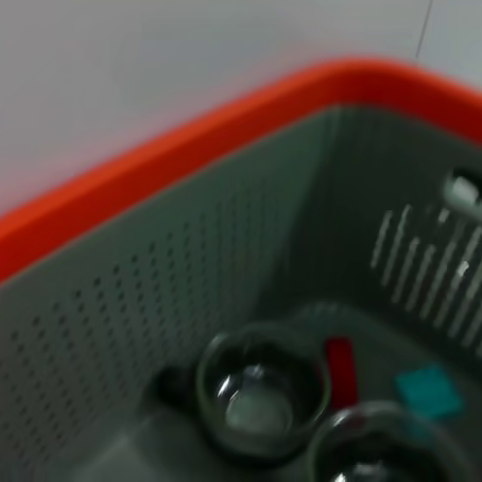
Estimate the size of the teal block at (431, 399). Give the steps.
Physical size ≈ 3.3 cm
Opposite edges: (421, 368), (437, 418)
Apparent size = sqrt((437 - 421)^2 + (418 - 368)^2) = 52 px
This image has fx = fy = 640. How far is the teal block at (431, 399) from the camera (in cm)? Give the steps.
Depth = focal length * physical size / apparent size = 640 * 3.3 / 52 = 40.6 cm
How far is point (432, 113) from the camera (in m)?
0.321
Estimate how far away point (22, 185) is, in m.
0.240
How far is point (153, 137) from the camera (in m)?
0.273
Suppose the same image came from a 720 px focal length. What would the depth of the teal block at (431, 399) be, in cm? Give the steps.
Depth = focal length * physical size / apparent size = 720 * 3.3 / 52 = 45.7 cm
